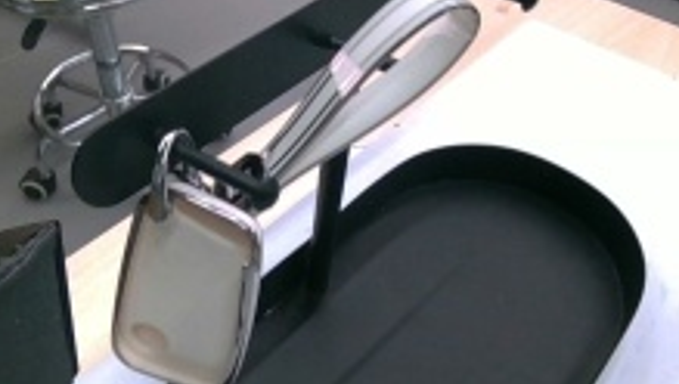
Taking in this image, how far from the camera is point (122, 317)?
0.656 feet

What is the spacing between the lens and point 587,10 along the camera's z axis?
25.47 inches

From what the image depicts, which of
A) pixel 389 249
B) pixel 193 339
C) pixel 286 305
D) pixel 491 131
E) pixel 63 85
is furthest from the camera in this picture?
pixel 63 85

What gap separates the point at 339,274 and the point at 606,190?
20.3 centimetres

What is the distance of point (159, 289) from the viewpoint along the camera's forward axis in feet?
0.630

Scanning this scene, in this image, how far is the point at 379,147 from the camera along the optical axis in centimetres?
47.7

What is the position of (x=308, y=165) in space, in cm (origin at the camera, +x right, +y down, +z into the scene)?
(-0.9, -0.7, 19.0)

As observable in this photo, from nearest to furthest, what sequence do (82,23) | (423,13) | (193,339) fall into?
(423,13) < (193,339) < (82,23)

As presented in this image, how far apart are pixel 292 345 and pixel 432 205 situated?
13.5 centimetres

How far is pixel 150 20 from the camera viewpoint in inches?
68.67

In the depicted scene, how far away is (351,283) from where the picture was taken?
376 mm

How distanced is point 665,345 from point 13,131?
55.07 inches

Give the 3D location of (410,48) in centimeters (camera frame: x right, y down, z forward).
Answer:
(1.9, -4.0, 18.6)

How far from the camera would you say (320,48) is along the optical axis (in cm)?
22.0

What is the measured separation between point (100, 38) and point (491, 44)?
85.3 centimetres

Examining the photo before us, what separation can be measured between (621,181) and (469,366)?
7.92 inches

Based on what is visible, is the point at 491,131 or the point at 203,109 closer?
the point at 203,109

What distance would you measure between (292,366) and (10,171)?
47.13 inches

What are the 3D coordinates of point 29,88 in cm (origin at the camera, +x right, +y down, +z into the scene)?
(-72.0, -24.1, 154.2)

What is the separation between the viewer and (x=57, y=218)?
1.256 meters

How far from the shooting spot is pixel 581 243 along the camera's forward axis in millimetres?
408

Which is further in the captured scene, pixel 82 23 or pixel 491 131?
pixel 82 23

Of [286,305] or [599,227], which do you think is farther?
[599,227]
